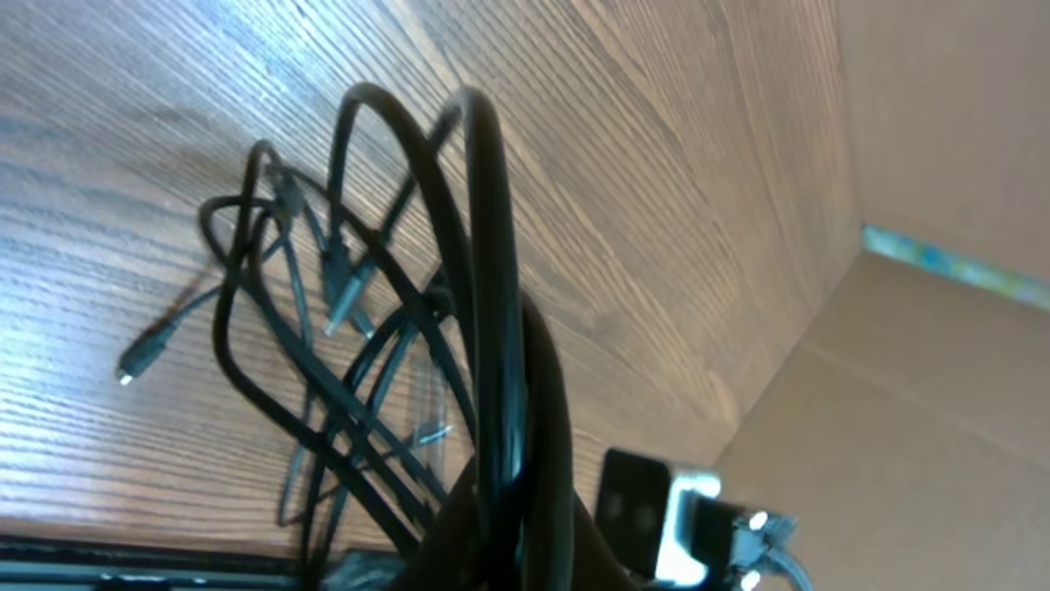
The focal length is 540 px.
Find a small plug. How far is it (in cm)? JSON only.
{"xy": [143, 352], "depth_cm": 29.3}
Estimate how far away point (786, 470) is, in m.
0.877
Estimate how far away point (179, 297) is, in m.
0.293
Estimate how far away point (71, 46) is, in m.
0.226
